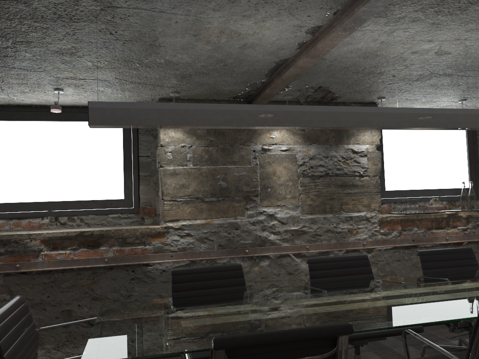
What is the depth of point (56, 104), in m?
3.12
